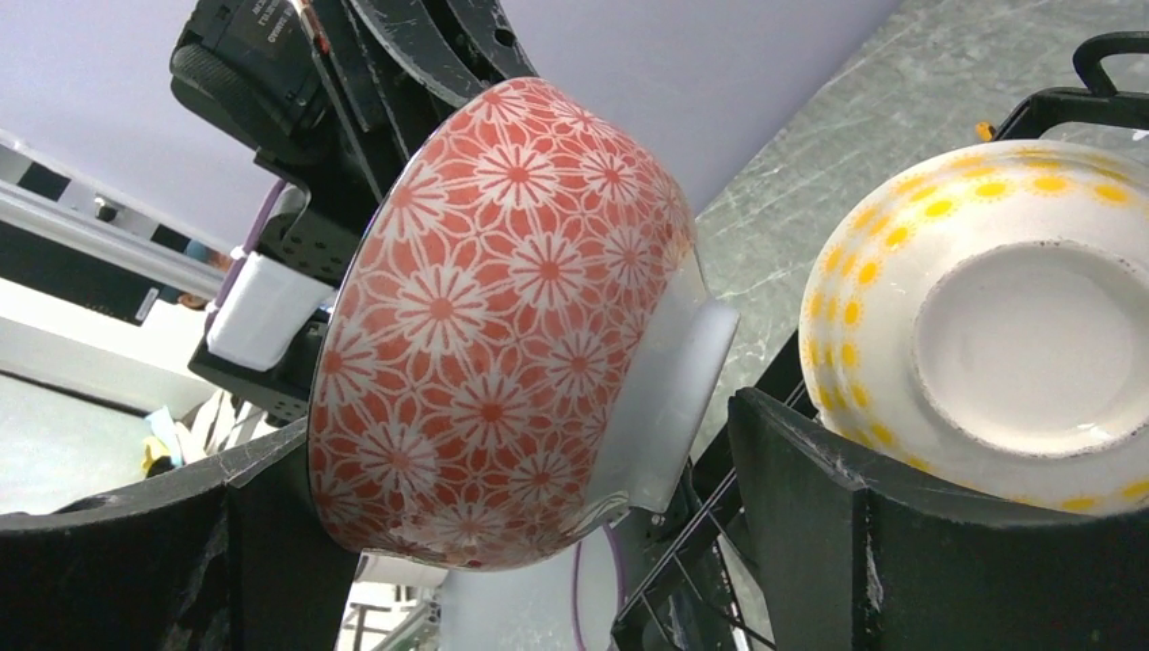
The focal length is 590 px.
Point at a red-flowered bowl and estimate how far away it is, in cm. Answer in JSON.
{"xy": [508, 406], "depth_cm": 9.6}
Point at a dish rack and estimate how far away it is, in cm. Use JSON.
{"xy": [716, 498], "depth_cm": 23.5}
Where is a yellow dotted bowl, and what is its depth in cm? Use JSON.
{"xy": [974, 322], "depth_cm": 14.6}
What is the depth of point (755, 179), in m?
0.71
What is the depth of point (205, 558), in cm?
7.5
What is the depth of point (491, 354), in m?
0.09
